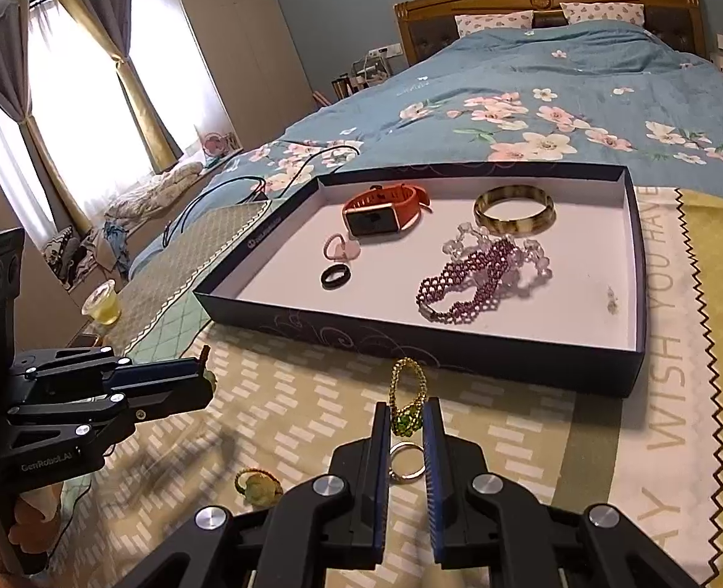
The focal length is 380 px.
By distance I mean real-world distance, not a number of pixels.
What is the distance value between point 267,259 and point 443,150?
1.138ft

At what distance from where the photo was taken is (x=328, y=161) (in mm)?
903

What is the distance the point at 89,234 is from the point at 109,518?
7.518 feet

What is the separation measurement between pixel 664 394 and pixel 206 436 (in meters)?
0.250

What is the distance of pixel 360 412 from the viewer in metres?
0.186

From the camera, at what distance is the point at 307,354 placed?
233 millimetres

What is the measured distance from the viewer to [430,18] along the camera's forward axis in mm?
1833

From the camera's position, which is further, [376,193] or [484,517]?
[376,193]

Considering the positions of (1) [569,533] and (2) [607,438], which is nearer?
(1) [569,533]

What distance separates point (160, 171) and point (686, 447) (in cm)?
279.2

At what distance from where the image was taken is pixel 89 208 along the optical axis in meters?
1.964

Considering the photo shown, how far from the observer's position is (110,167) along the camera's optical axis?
204.0 cm

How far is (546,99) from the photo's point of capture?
2.353ft

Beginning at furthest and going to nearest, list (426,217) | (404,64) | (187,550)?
(404,64)
(426,217)
(187,550)

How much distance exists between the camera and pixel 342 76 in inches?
91.65

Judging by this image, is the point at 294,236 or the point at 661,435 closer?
the point at 661,435

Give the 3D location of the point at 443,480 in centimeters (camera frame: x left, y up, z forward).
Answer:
(-1.8, -4.3, 7.9)

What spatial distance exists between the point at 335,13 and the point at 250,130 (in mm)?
1059

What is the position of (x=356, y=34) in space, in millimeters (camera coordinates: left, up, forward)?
(89, 1856, 2251)

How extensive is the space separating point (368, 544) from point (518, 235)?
234 millimetres

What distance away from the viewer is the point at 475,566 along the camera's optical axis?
0.203 ft

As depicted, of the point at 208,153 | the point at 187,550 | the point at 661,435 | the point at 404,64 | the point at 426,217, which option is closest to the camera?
the point at 187,550

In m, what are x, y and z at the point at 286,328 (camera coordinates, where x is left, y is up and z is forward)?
(0.048, -0.022, 0.240)
